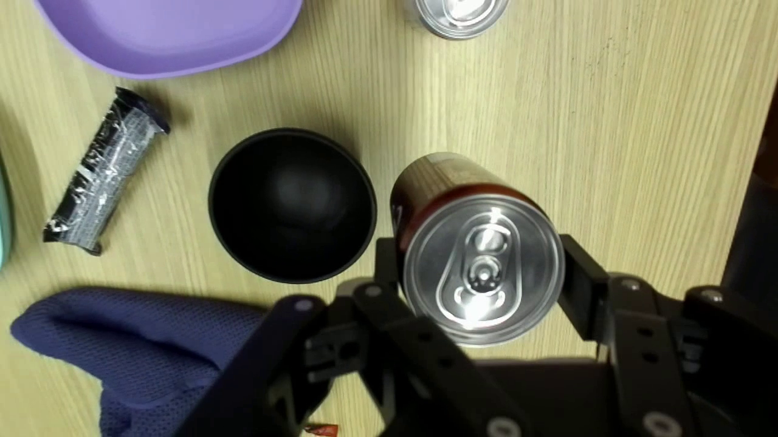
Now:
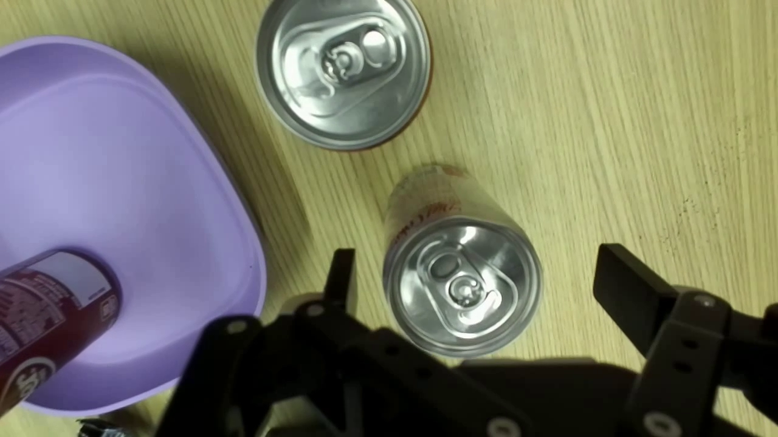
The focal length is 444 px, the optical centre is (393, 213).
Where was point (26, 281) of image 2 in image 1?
out of view
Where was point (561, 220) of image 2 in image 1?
[523, 28]
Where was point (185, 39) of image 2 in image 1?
out of view
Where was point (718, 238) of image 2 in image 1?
[622, 75]
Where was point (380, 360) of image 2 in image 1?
on the gripper
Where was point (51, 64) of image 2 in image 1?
out of view
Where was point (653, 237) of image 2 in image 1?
[581, 61]
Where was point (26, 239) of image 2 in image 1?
out of view
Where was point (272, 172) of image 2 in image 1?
out of view
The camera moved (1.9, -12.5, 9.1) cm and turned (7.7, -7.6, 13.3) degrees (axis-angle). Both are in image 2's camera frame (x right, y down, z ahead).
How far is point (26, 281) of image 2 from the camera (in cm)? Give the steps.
In image 1: out of view, so can't triangulate
Estimated depth ≈ 21.1 cm
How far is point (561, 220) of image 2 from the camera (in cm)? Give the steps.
In image 1: (523, 28)
Lens distortion: small
Without the rotation = (523, 28) rotated by (-7.7, 7.6, -13.3) degrees = (541, 57)
Parallax in y = 57 - 220 = -163 px
Pixels from centre = 57 - 213 = -156 px
Depth = (focal length × move down - pixels from centre × move ahead) / parallax = (444 × (-12.5) - (-156) × 9.1) / (-163) = (-5550 - (-1419.6)) / (-163) = -4130.4 / (-163) = 25.3 cm
